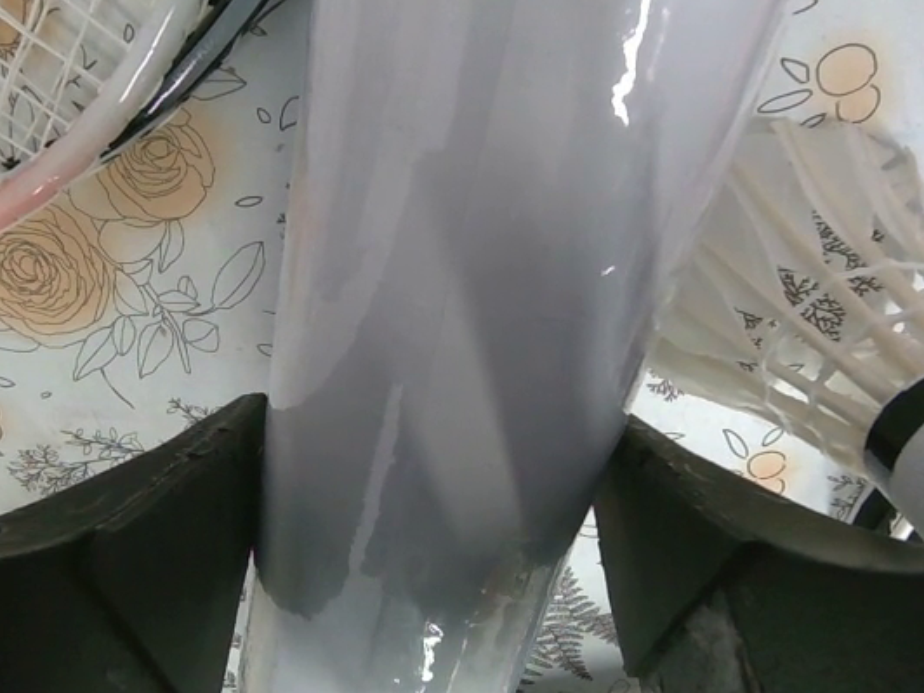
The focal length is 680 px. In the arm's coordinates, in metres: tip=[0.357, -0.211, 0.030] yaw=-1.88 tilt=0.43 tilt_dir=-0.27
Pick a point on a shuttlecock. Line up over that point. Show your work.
Shuttlecock: at (825, 316)
Going straight down, the gripper lands at: (424, 412)
Gap right in the picture ≈ 0.065 m
Gap up in the picture ≈ 0.037 m
Picture right, in the arm's axes = (cos(yaw), sin(yaw)) = (cos(-1.88), sin(-1.88)) = (-0.304, -0.953)
Picture up, in the arm's axes = (-sin(yaw), cos(yaw)) = (0.953, -0.304)
Move = gap right × picture right + gap up × picture up = 0.065 × (-0.304, -0.953) + 0.037 × (0.953, -0.304) = (0.016, -0.073) m
Target = tip + move = (0.357, -0.211) + (0.016, -0.073) = (0.373, -0.284) m
Length of the move = √(0.016² + (-0.073)²) = 0.075 m
Lined up to begin with (within 0.02 m)? 0.075 ≥ 0.02, so no
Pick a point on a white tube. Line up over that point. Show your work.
White tube: at (532, 66)
Going straight down, the gripper lands at: (424, 412)
Gap right in the picture ≈ 0.014 m
Gap up in the picture ≈ 0.075 m
Picture right, in the arm's axes = (cos(yaw), sin(yaw)) = (cos(-1.88), sin(-1.88)) = (-0.304, -0.953)
Picture up, in the arm's axes = (-sin(yaw), cos(yaw)) = (0.953, -0.304)
Move = gap right × picture right + gap up × picture up = 0.014 × (-0.304, -0.953) + 0.075 × (0.953, -0.304) = (0.067, -0.036) m
Target = tip + move = (0.357, -0.211) + (0.067, -0.036) = (0.424, -0.247) m
Length of the move = √(0.067² + (-0.036)²) = 0.076 m
Lined up to begin with (within 0.02 m)? 0.076 ≥ 0.02, so no
